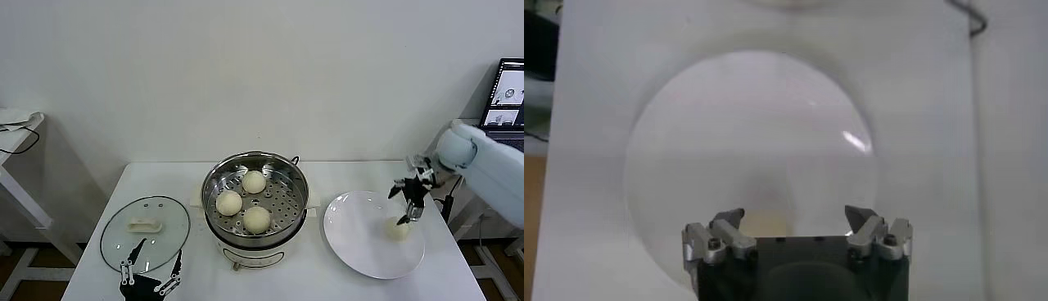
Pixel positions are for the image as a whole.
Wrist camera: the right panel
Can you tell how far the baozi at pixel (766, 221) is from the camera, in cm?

Roughly 35.0 cm.

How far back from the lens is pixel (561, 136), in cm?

Roughly 33.4 cm.

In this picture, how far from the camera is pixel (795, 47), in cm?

Roughly 38.6 cm.

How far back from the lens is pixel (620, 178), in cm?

Roughly 33.8 cm.

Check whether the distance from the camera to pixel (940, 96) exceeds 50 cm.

No.

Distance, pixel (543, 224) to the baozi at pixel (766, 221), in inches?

Roughly 10.5 in.

